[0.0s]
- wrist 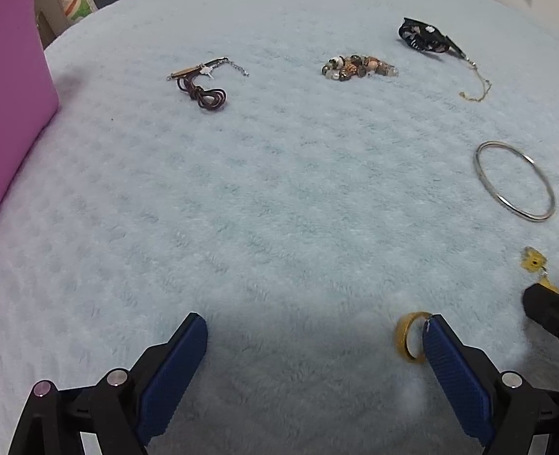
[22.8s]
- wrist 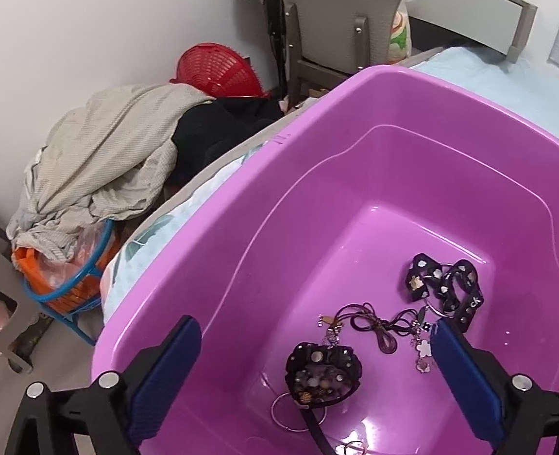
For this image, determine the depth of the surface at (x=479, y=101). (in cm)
21 cm

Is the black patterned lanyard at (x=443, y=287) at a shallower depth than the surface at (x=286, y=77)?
yes

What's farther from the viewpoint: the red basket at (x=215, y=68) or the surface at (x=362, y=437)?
the red basket at (x=215, y=68)

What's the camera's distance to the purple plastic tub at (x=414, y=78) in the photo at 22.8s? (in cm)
24 cm

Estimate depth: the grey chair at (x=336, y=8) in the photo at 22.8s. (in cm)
64 cm

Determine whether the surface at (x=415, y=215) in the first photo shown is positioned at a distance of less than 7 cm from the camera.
no

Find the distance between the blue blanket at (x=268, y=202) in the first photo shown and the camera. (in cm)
15 cm

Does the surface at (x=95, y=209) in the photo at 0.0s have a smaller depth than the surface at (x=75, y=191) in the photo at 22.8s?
yes

